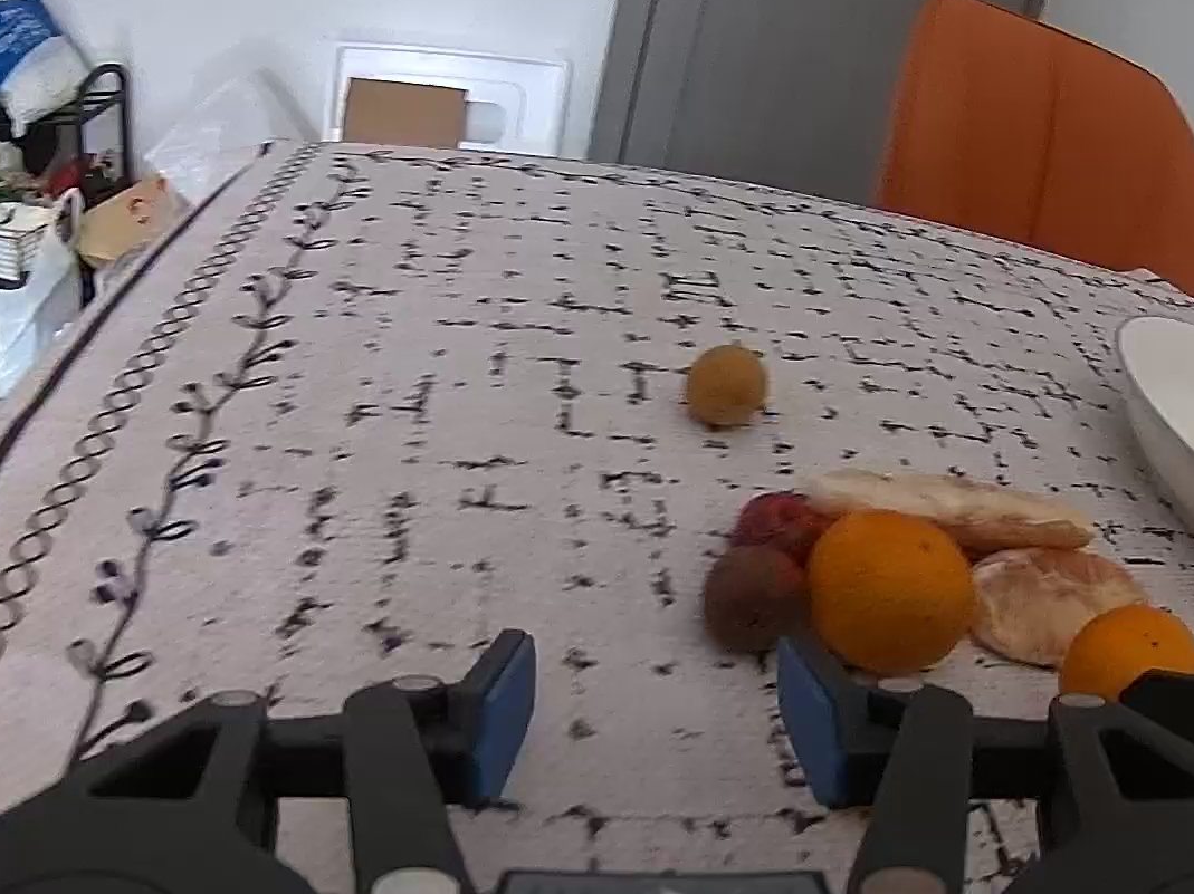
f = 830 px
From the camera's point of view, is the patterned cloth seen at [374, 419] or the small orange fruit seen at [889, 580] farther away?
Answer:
That would be the patterned cloth.
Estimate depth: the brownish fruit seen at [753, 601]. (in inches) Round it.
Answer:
Roughly 7 inches.
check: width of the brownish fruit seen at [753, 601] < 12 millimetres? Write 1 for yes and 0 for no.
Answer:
0
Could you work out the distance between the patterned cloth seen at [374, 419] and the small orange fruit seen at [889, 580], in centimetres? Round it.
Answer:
Best guess: 15 centimetres.
